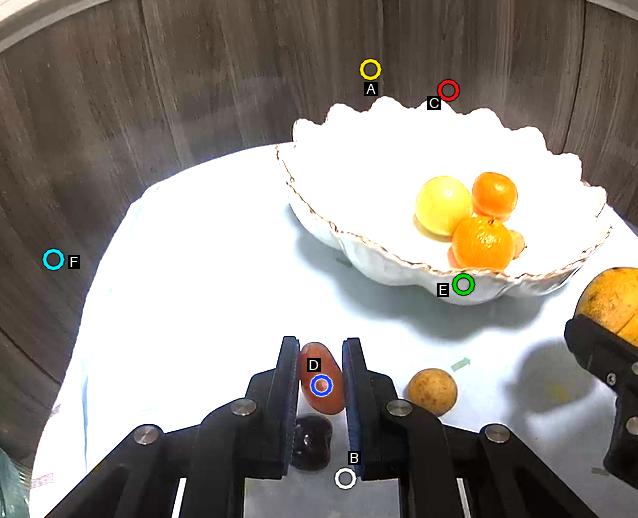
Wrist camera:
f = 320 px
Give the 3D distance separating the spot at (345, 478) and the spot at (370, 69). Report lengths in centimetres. 66.2 centimetres
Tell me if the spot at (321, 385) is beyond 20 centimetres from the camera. No
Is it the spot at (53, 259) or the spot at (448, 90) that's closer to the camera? The spot at (53, 259)
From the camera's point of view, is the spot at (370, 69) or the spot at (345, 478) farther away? The spot at (370, 69)
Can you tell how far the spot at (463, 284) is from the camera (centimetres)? 15.1 centimetres
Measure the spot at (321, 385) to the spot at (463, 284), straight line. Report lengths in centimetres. 8.7 centimetres
